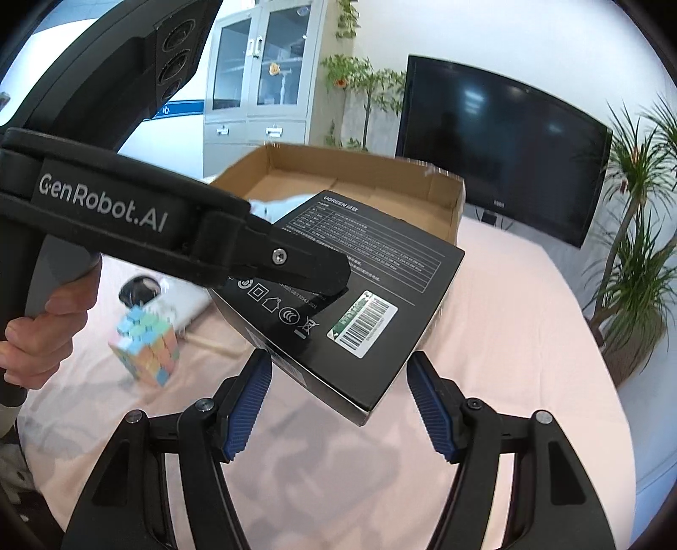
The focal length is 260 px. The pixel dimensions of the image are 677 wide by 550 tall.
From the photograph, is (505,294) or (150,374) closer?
(150,374)

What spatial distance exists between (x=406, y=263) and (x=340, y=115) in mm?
1555

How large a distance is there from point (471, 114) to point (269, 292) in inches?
48.97

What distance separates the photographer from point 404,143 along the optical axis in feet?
3.564

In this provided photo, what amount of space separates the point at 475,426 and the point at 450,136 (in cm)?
124.8

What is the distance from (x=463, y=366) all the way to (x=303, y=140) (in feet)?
4.013

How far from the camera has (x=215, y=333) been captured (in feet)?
1.003

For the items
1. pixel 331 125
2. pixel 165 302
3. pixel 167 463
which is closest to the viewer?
pixel 167 463

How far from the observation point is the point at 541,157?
0.812 metres

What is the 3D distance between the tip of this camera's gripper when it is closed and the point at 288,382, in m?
0.163

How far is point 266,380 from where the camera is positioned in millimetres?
104

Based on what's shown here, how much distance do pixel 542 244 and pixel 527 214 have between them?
11.97 inches

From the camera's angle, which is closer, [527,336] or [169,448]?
[169,448]

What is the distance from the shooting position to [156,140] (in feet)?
3.696

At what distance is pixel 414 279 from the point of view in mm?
113

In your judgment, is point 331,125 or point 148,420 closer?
point 148,420

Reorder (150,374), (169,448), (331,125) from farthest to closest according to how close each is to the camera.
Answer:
(331,125), (150,374), (169,448)

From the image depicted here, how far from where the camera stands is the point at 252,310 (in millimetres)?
107

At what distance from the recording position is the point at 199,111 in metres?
1.286

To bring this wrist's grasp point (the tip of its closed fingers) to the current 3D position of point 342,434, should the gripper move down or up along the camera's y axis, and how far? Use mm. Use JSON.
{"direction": "down", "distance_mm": 113}

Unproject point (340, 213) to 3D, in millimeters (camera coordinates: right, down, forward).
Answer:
(3, -36, 139)

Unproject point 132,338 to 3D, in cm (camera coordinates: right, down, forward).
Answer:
(-20.4, 5.9, 19.7)

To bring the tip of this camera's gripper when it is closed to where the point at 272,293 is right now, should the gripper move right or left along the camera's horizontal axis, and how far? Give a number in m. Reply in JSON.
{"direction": "left", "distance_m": 0.029}

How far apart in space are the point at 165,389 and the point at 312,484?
18.4 centimetres

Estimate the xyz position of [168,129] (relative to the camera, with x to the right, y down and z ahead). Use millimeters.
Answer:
(-1035, -930, 1160)

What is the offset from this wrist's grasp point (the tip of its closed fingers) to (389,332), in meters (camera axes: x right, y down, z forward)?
(0.020, -0.016, -0.030)

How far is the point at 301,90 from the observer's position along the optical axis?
1023 millimetres
